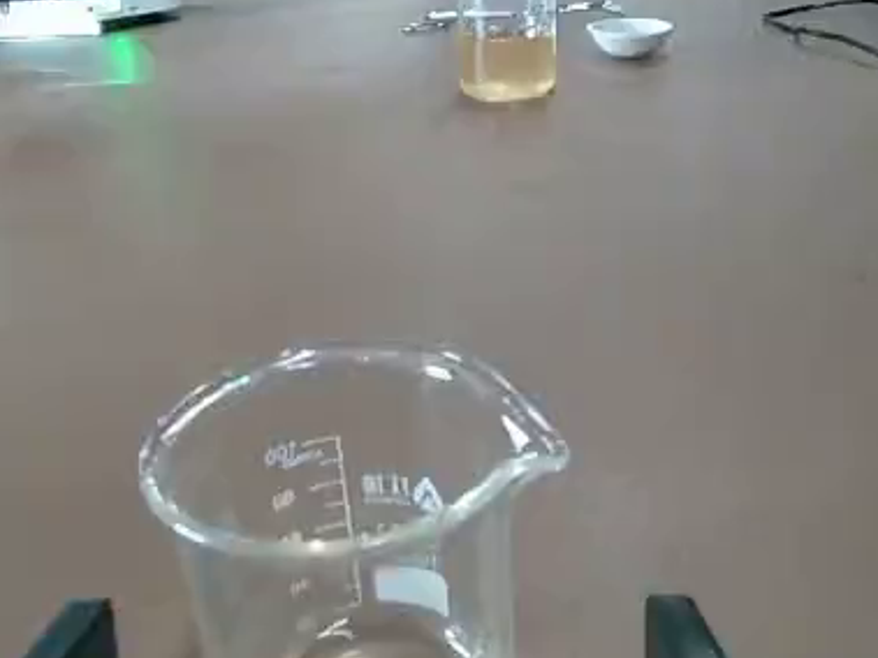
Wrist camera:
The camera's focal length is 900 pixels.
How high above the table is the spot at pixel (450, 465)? 4.4 cm
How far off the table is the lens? 15.1 cm
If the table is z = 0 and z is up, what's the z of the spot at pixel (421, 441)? 4.7 cm
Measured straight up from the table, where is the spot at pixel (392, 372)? 5.8 cm
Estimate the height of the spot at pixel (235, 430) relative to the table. 5.9 cm
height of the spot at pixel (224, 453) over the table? 5.8 cm
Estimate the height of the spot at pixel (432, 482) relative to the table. 3.9 cm
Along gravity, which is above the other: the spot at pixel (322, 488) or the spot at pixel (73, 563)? the spot at pixel (322, 488)
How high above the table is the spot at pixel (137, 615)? 0.0 cm
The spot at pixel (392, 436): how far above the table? 4.8 cm
